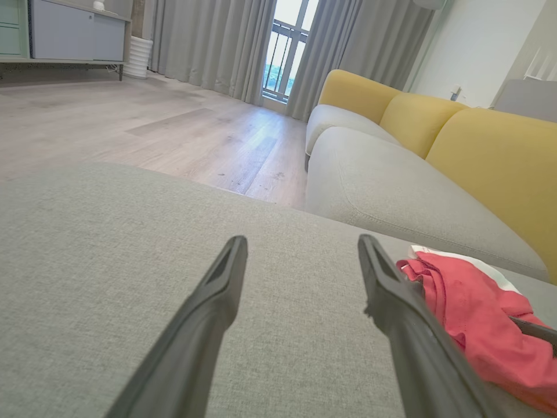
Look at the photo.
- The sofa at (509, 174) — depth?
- 0.905 m
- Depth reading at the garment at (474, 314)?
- 0.215 m
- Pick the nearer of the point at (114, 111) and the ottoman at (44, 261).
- the ottoman at (44, 261)
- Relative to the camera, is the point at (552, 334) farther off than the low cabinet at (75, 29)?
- no
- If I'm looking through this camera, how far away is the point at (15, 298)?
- 0.185 m
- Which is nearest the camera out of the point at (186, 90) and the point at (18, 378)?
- the point at (18, 378)
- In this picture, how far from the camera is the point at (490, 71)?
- 1.695 m
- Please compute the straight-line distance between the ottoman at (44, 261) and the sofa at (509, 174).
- 1.195 m
